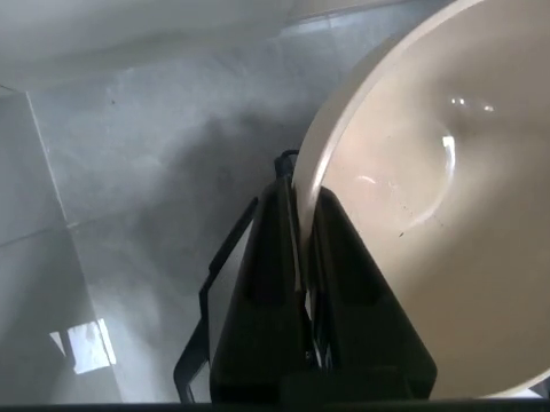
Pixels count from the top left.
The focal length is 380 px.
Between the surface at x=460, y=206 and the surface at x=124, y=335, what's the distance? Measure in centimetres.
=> 72.4cm
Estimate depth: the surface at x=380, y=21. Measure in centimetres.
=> 67.0cm
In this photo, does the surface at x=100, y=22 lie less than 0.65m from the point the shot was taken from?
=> yes
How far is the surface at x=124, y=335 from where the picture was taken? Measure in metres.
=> 0.734m
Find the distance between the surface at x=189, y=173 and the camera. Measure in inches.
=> 26.8in
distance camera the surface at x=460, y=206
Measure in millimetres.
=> 180mm
